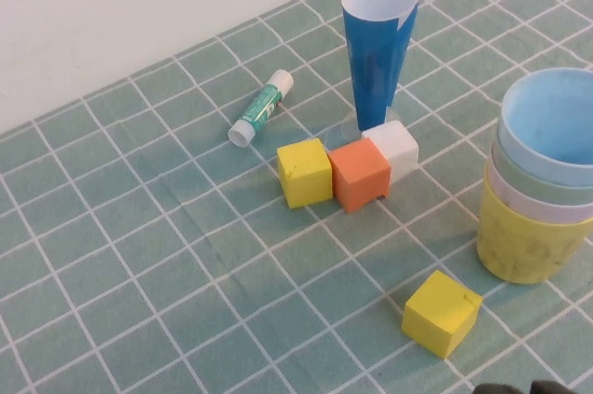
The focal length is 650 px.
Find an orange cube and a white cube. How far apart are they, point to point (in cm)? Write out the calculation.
Orange cube: pixel (361, 171), depth: about 48.5 cm
White cube: pixel (390, 137), depth: about 51.1 cm
Difference in the image plane: about 4.0 cm
Depth difference = 51.1 - 48.5 = 2.6 cm
Distance = sqrt(difference in the image plane^2 + depth difference^2) = sqrt(4.0^2 + 2.6^2) = 4.8 cm
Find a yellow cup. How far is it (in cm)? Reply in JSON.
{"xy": [522, 250], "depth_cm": 41.5}
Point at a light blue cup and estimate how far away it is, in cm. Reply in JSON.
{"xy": [555, 117], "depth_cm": 40.1}
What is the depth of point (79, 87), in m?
0.608
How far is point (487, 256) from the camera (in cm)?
45.7
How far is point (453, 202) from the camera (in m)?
0.508
